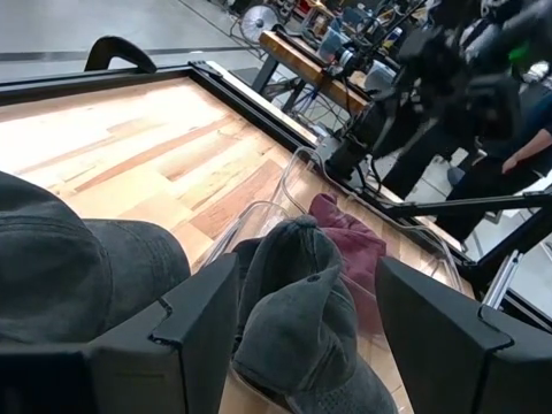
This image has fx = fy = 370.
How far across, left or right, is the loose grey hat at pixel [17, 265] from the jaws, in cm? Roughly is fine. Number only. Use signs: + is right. -18
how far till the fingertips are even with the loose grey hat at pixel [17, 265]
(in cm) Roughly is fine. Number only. 12
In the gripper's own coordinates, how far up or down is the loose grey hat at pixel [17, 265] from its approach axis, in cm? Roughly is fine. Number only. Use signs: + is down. 6
